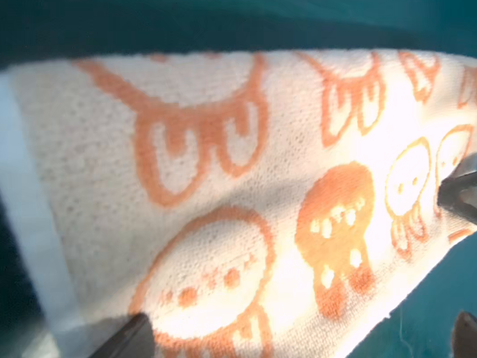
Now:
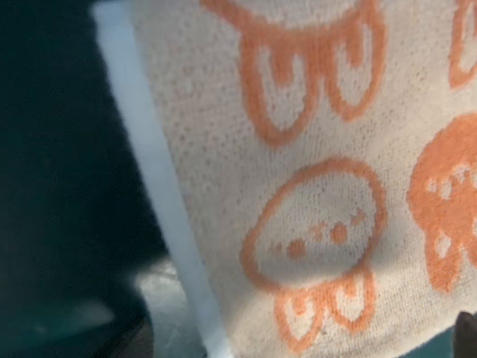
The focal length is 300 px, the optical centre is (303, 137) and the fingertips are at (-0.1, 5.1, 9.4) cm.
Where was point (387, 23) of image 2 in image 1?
[269, 100]
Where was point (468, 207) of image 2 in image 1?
[346, 242]
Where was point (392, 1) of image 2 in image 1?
[272, 83]
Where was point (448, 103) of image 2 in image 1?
[322, 159]
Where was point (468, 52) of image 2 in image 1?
[335, 120]
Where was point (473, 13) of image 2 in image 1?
[336, 92]
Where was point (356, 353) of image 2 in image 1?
out of view
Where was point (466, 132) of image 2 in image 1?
[338, 181]
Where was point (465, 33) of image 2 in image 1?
[331, 107]
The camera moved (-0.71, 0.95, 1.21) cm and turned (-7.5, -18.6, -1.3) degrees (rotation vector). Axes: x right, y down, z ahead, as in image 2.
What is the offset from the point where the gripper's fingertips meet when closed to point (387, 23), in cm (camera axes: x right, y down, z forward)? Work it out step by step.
Same point in image 1: (269, 100)
Lens distortion: small, but non-square pixels can throw off triangulation
Depth by eye ~ 8.6 cm
Right of the camera ~ 2.4 cm
Down from the camera ~ -3.1 cm
Offset = (right, down, depth) - fingertips = (2.4, -3.1, 8.6) - (-0.1, 5.1, 9.4) = (2.5, -8.2, -0.8) cm
If I closed now, would that point be between the fingertips? no
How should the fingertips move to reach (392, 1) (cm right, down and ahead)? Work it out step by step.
Same point in image 1: (272, 83)
Lens distortion: small, but non-square pixels can throw off triangulation
Depth by eye ~ 8.5 cm
Right of the camera ~ 2.5 cm
Down from the camera ~ -3.6 cm
Offset = (right, down, depth) - fingertips = (2.5, -3.6, 8.5) - (-0.1, 5.1, 9.4) = (2.6, -8.7, -0.9) cm
If I closed now, would that point be between the fingertips? no
